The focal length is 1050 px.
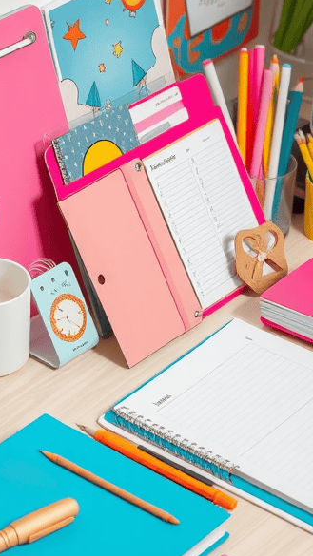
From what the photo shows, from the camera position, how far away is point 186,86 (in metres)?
1.16

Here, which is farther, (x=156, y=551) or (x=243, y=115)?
(x=243, y=115)

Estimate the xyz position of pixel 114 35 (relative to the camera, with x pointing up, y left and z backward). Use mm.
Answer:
(259, 45, -1126)

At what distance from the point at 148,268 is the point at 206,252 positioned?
9 centimetres

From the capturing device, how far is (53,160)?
1.03 meters

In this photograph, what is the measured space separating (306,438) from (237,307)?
228mm

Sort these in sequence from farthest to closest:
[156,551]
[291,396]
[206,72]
[206,72]
[291,396]
[156,551]

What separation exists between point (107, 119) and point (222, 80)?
46 cm

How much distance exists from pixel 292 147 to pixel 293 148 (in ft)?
0.12

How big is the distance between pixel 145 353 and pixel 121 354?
0.09 ft

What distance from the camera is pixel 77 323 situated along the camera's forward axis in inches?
41.2

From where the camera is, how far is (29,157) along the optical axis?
1.05 metres

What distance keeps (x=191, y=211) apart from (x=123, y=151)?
0.10 metres

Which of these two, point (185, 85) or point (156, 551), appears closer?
point (156, 551)

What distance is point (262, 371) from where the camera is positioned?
1.03 meters

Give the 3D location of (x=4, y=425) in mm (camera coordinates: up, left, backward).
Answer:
(-135, 140, -962)

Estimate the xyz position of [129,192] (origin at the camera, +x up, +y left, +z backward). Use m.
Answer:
(0.09, 0.03, -1.07)

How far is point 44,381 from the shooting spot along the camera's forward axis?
1019mm

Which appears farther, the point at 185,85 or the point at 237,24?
the point at 237,24

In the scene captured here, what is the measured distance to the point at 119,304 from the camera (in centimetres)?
104

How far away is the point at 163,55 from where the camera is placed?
1.19 metres

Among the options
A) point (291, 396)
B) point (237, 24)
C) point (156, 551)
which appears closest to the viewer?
point (156, 551)

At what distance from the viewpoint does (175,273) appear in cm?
109
